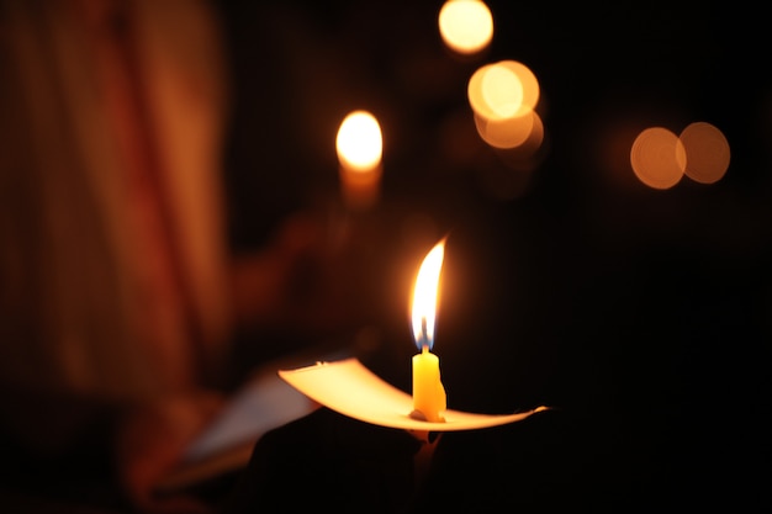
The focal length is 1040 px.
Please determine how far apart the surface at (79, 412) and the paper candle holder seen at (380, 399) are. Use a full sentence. In the real scene, the surface at (79, 412) and the paper candle holder seen at (380, 399) are separated by 9.7 inches, point to point.
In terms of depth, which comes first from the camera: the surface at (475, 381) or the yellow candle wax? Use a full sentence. Looking at the surface at (475, 381) and the yellow candle wax, what sits nearer the lens is the yellow candle wax.
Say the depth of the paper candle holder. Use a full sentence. Along the camera's viewing axis, the paper candle holder is 15.2 inches out.
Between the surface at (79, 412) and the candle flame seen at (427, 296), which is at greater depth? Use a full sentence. Comparing the candle flame seen at (427, 296) and the surface at (79, 412), the more distant object is the surface at (79, 412).
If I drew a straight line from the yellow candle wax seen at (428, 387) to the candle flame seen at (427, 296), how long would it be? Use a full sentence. A string stretched from the yellow candle wax seen at (428, 387) to the candle flame seen at (427, 296) would measure 2.1 inches.
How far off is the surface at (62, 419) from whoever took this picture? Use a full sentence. The camera sees the surface at (62, 419) at a depth of 21.8 inches.
